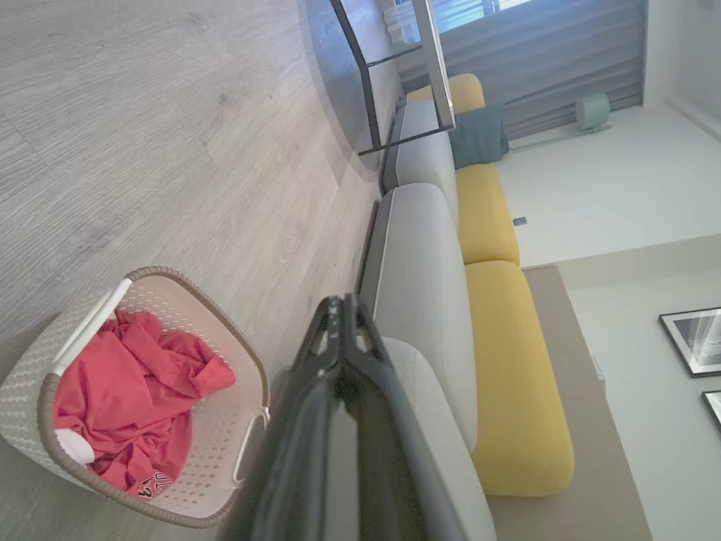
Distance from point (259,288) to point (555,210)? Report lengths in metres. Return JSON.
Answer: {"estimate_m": 2.9}
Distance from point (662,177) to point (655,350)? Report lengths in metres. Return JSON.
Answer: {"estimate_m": 1.5}
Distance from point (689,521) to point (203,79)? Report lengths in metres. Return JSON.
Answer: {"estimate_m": 2.4}
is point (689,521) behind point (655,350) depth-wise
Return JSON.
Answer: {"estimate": false}
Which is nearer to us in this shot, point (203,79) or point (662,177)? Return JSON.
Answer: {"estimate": "point (203,79)"}
